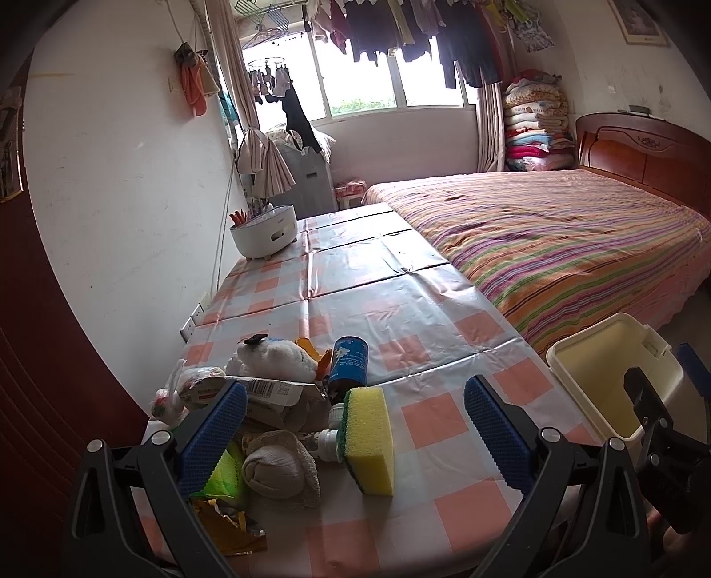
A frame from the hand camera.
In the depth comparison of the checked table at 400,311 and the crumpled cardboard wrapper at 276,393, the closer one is the crumpled cardboard wrapper.
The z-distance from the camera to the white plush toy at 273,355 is 27.0 cm.
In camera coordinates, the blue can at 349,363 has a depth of 29.5 cm.
